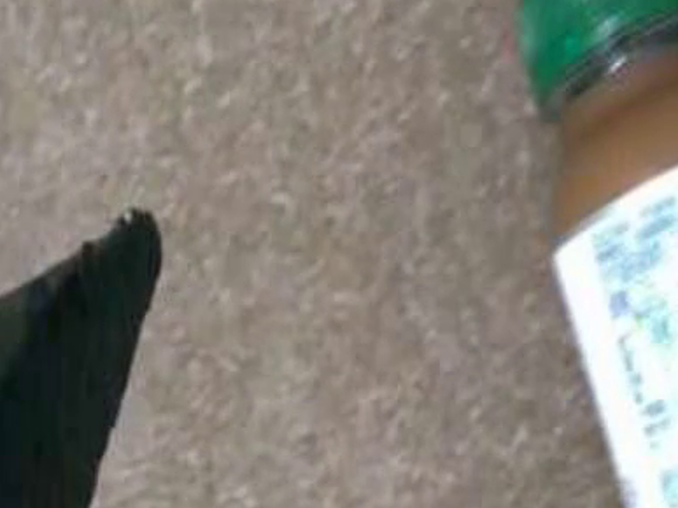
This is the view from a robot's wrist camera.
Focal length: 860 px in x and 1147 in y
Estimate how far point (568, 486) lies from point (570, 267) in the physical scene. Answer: 2.1 inches.
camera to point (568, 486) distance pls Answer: 8.0 inches.
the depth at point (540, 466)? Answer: 8.1 inches.
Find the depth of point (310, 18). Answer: 9.0 inches.
